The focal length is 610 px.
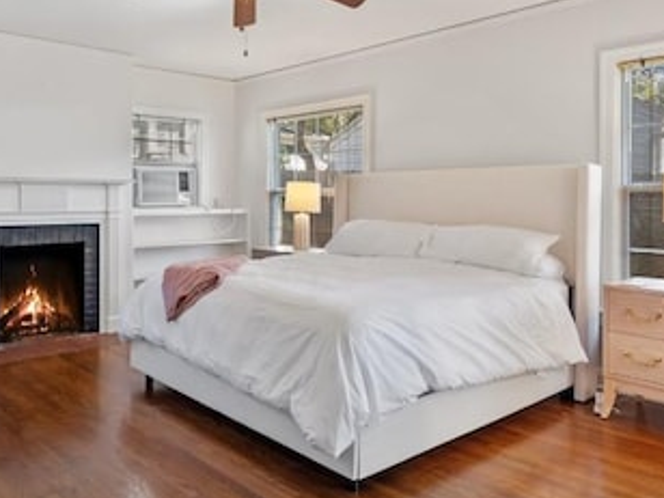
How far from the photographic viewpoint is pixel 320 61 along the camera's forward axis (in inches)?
224

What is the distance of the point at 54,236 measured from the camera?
484cm

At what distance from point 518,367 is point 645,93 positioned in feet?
6.46

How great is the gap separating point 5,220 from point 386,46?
3437mm

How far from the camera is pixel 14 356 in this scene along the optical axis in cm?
437

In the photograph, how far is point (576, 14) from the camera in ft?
13.4

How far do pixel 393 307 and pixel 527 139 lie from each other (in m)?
2.25

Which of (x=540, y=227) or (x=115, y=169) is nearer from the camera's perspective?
(x=540, y=227)

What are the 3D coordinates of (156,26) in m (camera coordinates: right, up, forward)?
(-1.35, 1.70, 4.44)

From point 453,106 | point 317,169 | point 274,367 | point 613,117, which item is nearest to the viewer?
point 274,367

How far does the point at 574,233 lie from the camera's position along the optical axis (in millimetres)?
3943

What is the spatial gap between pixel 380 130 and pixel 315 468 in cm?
325

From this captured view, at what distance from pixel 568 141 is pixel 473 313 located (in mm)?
1776

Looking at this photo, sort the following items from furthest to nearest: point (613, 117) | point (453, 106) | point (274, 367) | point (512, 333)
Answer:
1. point (453, 106)
2. point (613, 117)
3. point (512, 333)
4. point (274, 367)

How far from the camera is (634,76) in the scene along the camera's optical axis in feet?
13.1

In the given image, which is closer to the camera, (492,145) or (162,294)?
(162,294)

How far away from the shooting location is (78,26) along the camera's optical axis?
4.39 meters

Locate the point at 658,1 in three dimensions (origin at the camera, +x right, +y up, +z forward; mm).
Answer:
(1913, 1484, 3779)

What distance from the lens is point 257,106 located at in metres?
6.38

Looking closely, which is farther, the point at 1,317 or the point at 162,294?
the point at 1,317

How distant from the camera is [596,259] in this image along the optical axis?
3922mm

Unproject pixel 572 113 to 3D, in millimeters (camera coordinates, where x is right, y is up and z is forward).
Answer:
(1553, 907, 4166)

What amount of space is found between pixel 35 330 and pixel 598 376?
4.32 m
